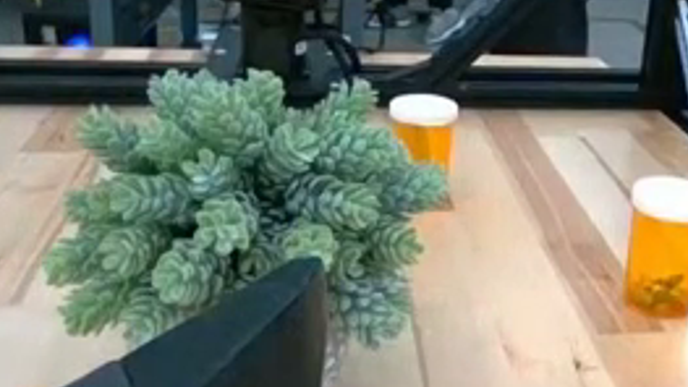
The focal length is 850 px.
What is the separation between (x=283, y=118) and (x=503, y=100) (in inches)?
18.63

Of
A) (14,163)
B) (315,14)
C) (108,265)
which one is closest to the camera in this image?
(108,265)

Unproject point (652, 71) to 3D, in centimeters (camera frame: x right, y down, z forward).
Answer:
(30.0, -11.8, 78.6)

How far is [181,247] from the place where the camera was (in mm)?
318

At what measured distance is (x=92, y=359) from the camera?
0.426 meters

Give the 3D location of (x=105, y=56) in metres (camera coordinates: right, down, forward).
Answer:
(-0.234, -0.139, 0.891)

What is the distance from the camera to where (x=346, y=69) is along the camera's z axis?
0.785 m

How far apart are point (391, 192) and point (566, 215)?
0.260m

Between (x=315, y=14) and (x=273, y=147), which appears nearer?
(x=273, y=147)

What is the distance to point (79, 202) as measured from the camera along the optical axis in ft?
1.159

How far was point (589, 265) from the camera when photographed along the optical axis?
0.507m

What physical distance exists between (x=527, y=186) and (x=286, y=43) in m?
0.252

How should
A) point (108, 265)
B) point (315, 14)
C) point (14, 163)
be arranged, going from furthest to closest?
point (315, 14) > point (14, 163) > point (108, 265)

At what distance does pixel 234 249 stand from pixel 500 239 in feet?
0.865

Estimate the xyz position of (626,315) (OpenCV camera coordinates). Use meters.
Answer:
(0.156, 0.067, 0.453)

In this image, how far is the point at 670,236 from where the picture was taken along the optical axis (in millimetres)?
439

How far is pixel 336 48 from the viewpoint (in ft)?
2.558

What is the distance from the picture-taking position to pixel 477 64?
2.785 feet

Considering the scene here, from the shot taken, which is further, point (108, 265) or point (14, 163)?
point (14, 163)

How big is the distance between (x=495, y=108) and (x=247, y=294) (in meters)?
0.715

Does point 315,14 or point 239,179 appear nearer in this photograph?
point 239,179

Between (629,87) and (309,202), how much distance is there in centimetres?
56.5

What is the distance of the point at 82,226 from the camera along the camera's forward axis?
0.352 meters
